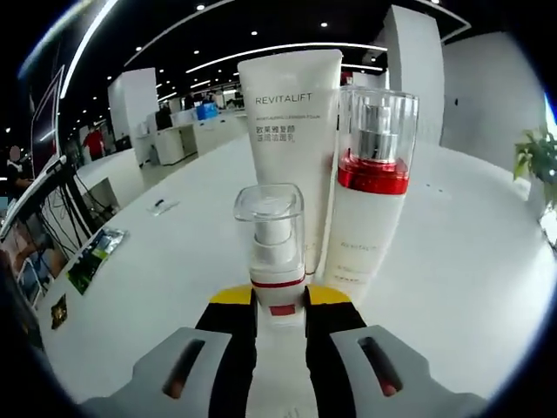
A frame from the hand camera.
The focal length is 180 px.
Can the camera see the worktop right now? Yes.
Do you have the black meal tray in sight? No.
What distance is there between the spot at pixel (162, 141) and the tube located at (287, 148)? Around 371.5 cm.
please estimate depth for the small pump bottle located at (272, 252) Around 8.5 cm.
